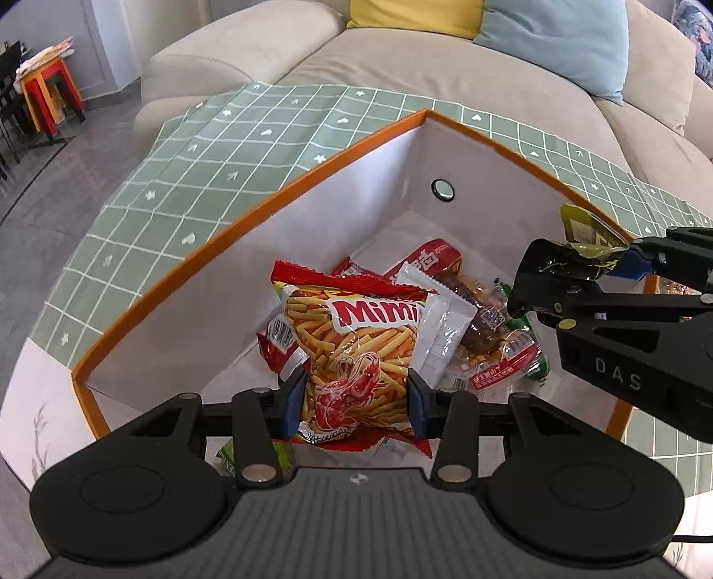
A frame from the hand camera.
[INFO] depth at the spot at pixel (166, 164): 14.3 in
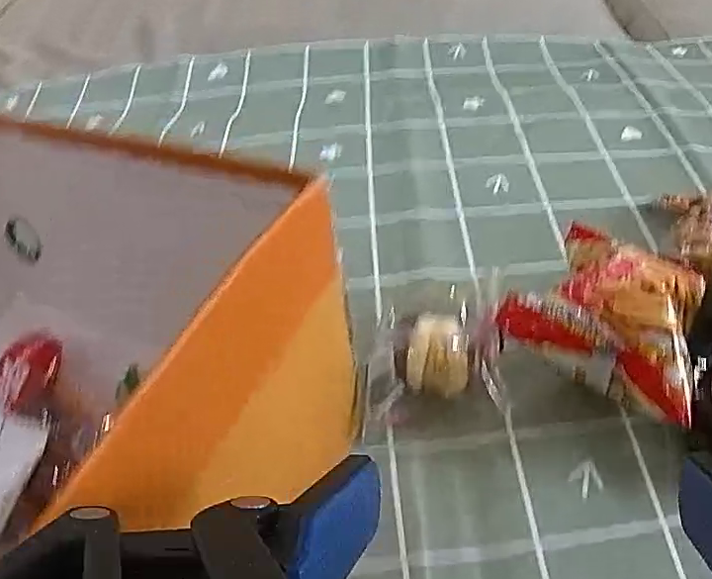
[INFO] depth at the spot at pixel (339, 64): 21.6 in
